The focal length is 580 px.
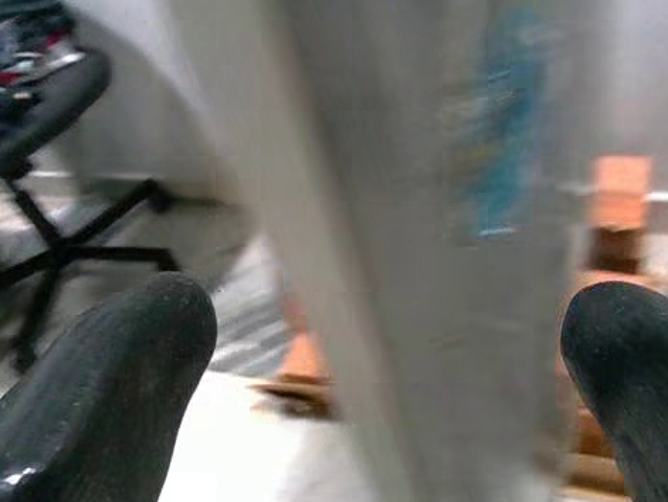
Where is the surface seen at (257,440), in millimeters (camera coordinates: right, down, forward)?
(-132, 327, 982)

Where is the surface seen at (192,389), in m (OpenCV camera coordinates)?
(-0.024, 0.023, 0.096)

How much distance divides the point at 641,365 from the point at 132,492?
2.69 inches

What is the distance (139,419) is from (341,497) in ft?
2.857

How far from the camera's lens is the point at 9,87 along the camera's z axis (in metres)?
1.073

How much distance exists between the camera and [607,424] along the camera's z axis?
8.7cm

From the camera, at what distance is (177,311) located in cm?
9.0

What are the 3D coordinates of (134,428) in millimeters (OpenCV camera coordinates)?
(-25, 22, 71)

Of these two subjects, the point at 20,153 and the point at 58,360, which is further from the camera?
the point at 20,153

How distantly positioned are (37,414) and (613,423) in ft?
0.255

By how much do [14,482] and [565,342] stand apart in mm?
86

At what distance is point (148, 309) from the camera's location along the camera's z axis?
0.275ft

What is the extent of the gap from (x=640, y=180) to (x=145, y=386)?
94.8cm

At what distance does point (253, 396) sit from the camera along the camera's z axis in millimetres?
1055

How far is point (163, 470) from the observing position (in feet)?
0.276

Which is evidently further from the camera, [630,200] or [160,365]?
[630,200]

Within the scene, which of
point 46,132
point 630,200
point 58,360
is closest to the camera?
point 58,360

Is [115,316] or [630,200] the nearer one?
[115,316]

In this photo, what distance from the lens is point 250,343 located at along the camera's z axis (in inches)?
45.66

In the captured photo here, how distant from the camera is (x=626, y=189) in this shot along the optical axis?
0.866 m

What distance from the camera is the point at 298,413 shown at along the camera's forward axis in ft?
3.255

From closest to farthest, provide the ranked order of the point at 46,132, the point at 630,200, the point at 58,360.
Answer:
the point at 58,360 → the point at 630,200 → the point at 46,132
